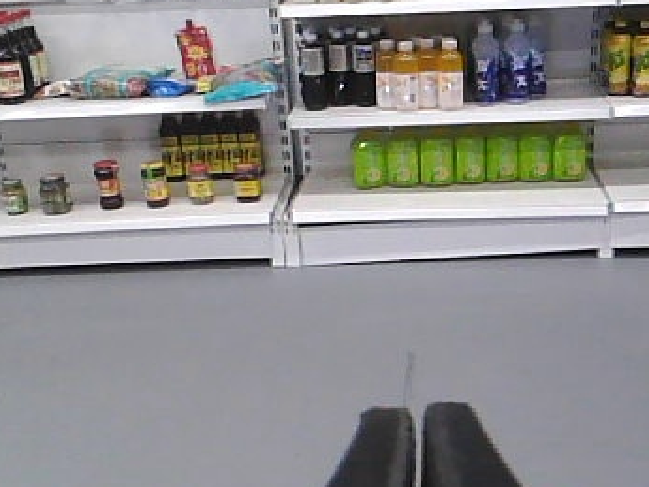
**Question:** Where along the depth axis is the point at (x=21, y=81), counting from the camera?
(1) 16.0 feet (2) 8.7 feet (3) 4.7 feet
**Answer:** 2

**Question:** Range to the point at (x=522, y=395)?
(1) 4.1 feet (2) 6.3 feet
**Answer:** 2

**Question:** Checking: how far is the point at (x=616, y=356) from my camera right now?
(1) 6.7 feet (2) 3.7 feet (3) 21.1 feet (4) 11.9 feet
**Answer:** 1

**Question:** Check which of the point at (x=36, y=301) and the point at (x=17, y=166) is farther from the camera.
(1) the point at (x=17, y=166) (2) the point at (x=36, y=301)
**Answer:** 1

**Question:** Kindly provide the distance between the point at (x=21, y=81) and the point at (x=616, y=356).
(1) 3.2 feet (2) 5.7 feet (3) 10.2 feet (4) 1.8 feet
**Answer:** 2

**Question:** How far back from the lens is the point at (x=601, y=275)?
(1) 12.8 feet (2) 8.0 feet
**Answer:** 2

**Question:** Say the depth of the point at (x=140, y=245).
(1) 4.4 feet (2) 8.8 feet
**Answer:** 2

